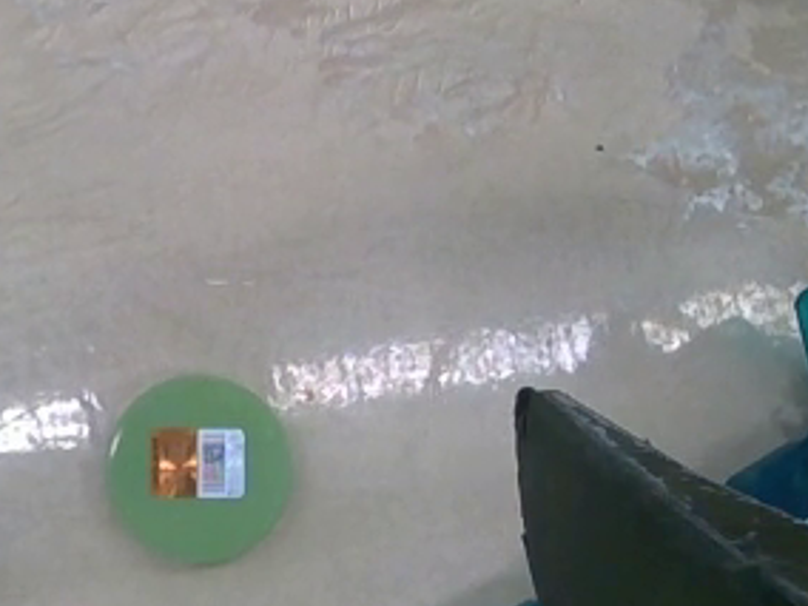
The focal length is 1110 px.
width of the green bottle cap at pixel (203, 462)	0.05 m.
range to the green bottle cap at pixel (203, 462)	0.29 m.
